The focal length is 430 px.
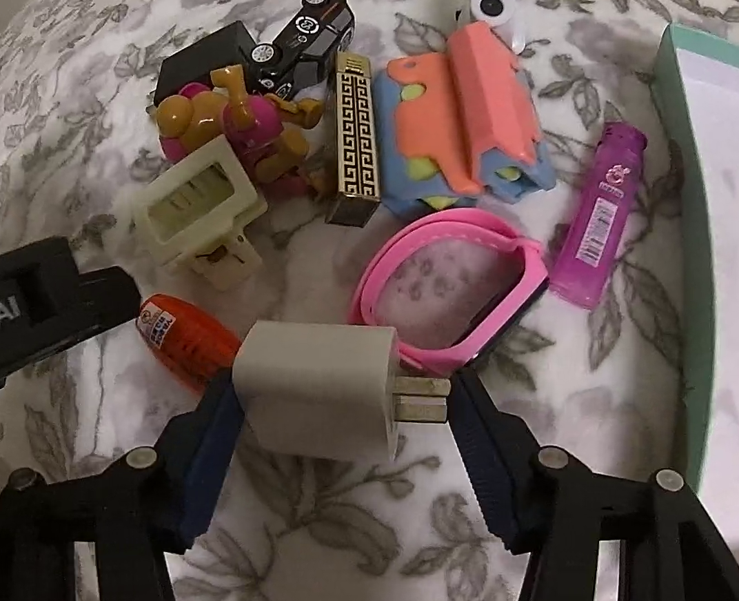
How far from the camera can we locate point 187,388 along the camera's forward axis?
14.4 centimetres

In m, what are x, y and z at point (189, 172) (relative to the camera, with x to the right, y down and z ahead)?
(-0.070, -0.049, 0.149)

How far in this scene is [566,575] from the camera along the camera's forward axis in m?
0.050

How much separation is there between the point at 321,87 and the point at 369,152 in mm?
67

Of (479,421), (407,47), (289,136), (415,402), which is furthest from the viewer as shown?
(407,47)

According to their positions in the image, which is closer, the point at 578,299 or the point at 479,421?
the point at 479,421

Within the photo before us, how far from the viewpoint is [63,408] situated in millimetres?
164

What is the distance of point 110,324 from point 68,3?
0.519 meters

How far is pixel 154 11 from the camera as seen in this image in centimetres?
24.5

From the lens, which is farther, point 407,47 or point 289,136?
point 407,47

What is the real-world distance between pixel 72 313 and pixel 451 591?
0.449 feet

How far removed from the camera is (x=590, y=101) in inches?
6.11

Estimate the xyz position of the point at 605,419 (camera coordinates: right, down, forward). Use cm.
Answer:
(8.0, 4.1, 12.4)

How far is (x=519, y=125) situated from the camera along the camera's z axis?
4.78 inches

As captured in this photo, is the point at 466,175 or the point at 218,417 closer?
the point at 218,417

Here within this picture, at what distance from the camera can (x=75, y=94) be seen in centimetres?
23.7

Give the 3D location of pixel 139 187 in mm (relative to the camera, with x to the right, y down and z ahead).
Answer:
(-119, -57, 190)

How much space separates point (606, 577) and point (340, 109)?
19.8 centimetres

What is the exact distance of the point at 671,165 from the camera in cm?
14.0

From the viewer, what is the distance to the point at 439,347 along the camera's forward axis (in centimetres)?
14.2

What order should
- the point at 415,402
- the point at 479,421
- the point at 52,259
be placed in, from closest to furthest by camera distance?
the point at 52,259 < the point at 479,421 < the point at 415,402

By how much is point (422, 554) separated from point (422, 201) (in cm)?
12.1

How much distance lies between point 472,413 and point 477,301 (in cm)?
5.4
